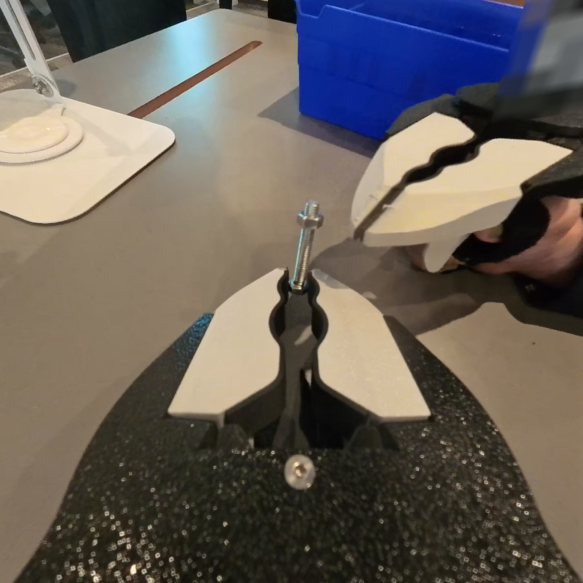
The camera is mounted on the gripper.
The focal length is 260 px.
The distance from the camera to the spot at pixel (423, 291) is 20.0 cm.
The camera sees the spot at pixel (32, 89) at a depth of 31.3 cm.
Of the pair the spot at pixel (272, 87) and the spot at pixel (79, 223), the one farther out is the spot at pixel (272, 87).
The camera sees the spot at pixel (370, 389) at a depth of 6.9 cm.
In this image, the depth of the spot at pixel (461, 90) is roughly 14.1 cm.
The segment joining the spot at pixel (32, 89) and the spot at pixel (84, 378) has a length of 37.7 cm.
